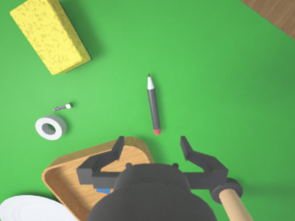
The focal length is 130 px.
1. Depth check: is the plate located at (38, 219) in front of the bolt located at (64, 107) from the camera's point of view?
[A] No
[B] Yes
[A]
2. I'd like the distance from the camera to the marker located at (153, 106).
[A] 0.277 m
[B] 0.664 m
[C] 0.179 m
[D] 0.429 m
[A]
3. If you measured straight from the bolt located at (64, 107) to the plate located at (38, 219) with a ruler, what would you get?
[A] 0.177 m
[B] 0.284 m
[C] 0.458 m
[C]
